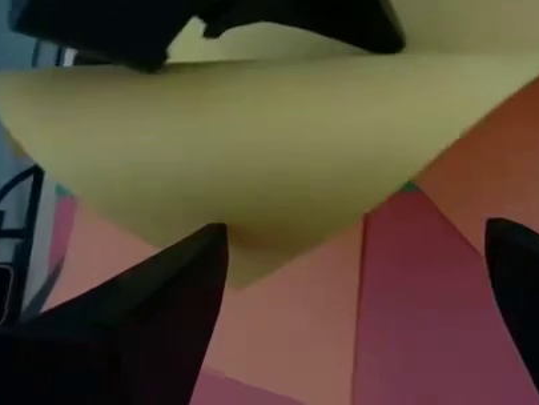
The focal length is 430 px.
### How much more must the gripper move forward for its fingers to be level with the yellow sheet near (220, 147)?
0.013 m.

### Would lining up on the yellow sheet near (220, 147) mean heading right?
Nope.

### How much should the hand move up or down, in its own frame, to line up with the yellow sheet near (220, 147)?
Up: 0.020 m.

